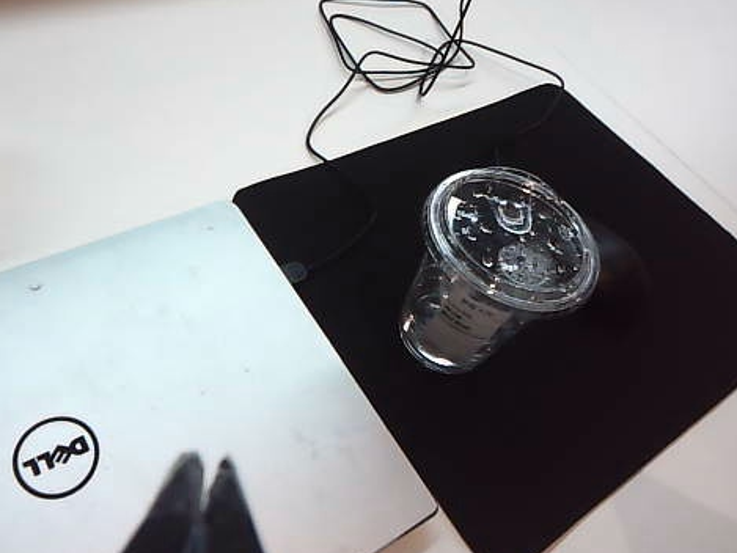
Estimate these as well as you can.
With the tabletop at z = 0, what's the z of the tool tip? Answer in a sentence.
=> I'd estimate 28.7 centimetres.
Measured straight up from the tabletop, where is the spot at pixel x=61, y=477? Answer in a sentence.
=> Its height is 1.9 centimetres.
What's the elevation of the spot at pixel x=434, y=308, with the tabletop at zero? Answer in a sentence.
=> Its height is 6.2 centimetres.
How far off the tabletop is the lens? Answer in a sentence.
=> The camera is at 38.3 centimetres.
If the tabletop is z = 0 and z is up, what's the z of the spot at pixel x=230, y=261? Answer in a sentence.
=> Its height is 1.9 centimetres.
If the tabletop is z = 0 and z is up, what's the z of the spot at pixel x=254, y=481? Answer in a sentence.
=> Its height is 1.9 centimetres.
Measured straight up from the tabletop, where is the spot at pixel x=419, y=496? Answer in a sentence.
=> It's 1.9 centimetres up.
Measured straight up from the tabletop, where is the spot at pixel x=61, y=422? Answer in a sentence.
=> It's 1.9 centimetres up.
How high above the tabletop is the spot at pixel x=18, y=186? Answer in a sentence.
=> Its height is 0.0 centimetres.
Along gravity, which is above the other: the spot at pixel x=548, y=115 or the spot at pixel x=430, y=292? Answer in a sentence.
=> The spot at pixel x=430, y=292 is higher.
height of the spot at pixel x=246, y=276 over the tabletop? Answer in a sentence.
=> It's 1.9 centimetres up.
